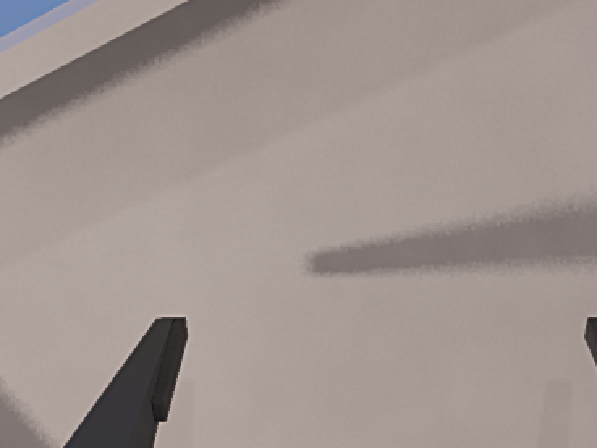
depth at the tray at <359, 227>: 16.2 cm
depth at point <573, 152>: 15.2 cm
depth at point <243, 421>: 18.9 cm
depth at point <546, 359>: 17.7 cm
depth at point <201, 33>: 14.3 cm
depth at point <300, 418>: 18.8 cm
